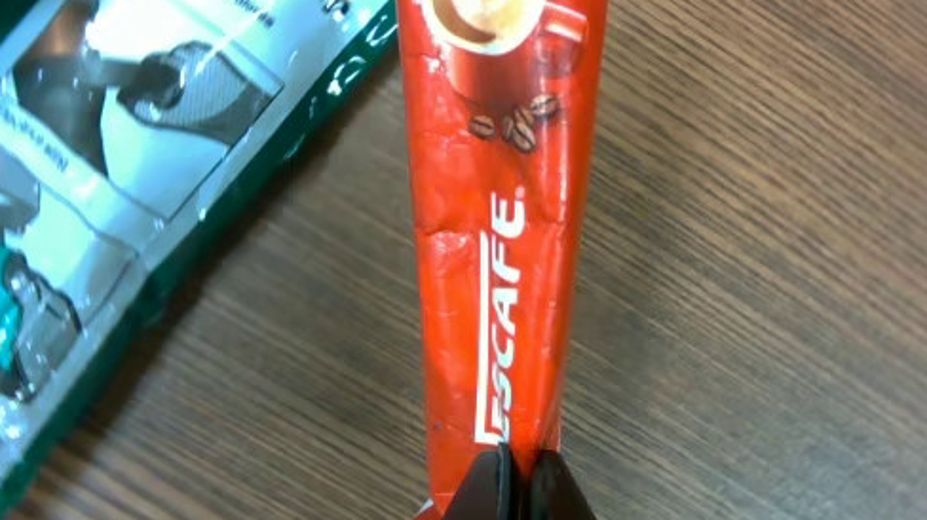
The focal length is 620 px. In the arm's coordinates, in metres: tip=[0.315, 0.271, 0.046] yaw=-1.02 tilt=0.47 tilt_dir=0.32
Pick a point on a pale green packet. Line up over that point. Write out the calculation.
Pale green packet: pixel (139, 67)
Where the gripper would land: (493, 404)
Gap right in the image ≈ -0.076 m
Gap up in the image ≈ 0.075 m
Image right, in the arm's axes = (cos(yaw), sin(yaw)) = (cos(-1.02), sin(-1.02)) = (0.523, -0.852)
Image up, in the arm's axes = (-sin(yaw), cos(yaw)) = (0.852, 0.523)
Move = gap right × image right + gap up × image up = -0.076 × (0.523, -0.852) + 0.075 × (0.852, 0.523) = (0.024, 0.104) m
New position = tip + move = (0.315, 0.271) + (0.024, 0.104) = (0.339, 0.375) m
Length of the move = √(0.024² + 0.104²) = 0.107 m
Lined up before moving (within 0.02 m)? 0.107 ≥ 0.02, so no
